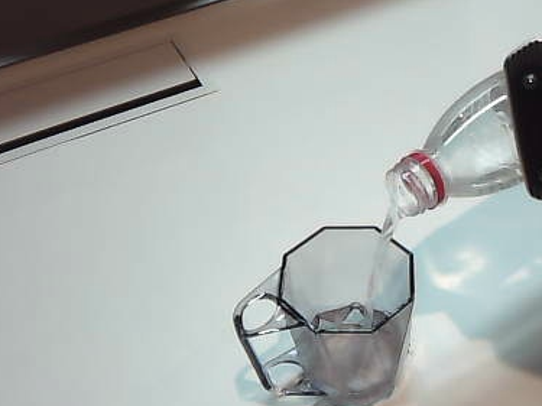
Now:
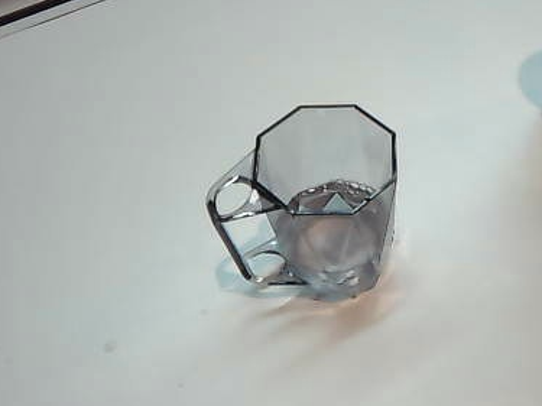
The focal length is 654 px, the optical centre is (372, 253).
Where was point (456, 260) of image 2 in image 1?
[469, 372]
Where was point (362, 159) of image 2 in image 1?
[381, 278]
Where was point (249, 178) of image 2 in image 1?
[274, 295]
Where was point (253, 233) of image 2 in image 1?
[274, 343]
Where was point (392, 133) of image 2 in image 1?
[410, 254]
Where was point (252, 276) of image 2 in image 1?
[271, 386]
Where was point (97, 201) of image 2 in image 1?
[125, 308]
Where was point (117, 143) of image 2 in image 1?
[147, 252]
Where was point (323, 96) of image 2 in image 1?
[342, 209]
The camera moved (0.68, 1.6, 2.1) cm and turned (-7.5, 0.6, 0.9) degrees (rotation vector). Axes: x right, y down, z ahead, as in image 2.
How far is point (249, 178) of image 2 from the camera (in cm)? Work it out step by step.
Same point in image 1: (274, 295)
Lens distortion: small
With the camera's turn undone = (274, 295) rotated by (7.5, -0.6, -0.9) degrees = (267, 211)
Disparity in y = 211 - 178 = 33 px
Pixels from centre = 211 - 253 = -42 px
Depth = (focal length * move down - pixels from centre * move ahead) / disparity = (654 * 1.6 - (-42) * 2.1) / 33 = (1046.4 - (-88.2)) / 33 = 1134.6 / 33 = 34.4 cm
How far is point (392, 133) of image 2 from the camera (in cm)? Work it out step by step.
Same point in image 1: (410, 254)
Lens distortion: small
With the camera's turn undone = (410, 254) rotated by (7.5, -0.6, -0.9) degrees = (403, 167)
Disparity in y = 167 - 133 = 34 px
Pixels from centre = 167 - 253 = -86 px
Depth = (focal length * move down - pixels from centre * move ahead) / disparity = (654 * 1.6 - (-86) * 2.1) / 34 = (1046.4 - (-180.6)) / 34 = 1227 / 34 = 36.1 cm
